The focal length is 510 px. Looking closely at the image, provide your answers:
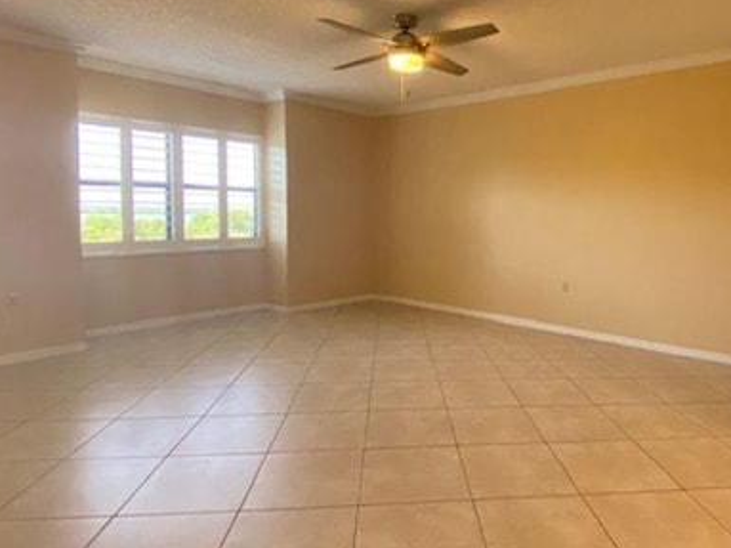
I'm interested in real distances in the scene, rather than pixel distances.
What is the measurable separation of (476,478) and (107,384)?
9.74 ft

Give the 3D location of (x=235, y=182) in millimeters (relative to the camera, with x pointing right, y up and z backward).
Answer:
(-1544, 1166, -6552)

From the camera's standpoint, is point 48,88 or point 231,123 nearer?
point 48,88

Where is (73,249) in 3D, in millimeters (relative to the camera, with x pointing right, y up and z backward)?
(-2624, 256, -5135)

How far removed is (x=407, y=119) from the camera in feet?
22.3

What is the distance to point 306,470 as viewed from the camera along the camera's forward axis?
8.89ft

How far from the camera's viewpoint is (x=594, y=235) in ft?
16.4

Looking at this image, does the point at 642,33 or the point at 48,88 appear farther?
the point at 48,88

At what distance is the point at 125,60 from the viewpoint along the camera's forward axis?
530 cm

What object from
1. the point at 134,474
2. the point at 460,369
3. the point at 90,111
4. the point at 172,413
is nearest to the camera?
the point at 134,474

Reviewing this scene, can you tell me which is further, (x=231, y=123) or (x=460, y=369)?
(x=231, y=123)

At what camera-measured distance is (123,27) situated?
4.29m

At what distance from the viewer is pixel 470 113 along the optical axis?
6.08 m

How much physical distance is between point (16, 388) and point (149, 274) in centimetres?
198

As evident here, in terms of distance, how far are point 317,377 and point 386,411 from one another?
907 millimetres

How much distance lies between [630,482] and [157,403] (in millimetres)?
3016

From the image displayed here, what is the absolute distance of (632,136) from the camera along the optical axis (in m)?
4.61

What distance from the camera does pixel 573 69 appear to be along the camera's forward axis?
4.74 m

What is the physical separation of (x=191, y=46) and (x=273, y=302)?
3280 millimetres

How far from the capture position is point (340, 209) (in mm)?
7017

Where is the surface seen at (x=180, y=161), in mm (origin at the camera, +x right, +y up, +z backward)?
(-2021, 1298, -6033)

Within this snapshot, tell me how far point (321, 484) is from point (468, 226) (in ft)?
14.1

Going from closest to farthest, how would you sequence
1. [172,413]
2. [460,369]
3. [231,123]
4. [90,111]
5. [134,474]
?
1. [134,474]
2. [172,413]
3. [460,369]
4. [90,111]
5. [231,123]
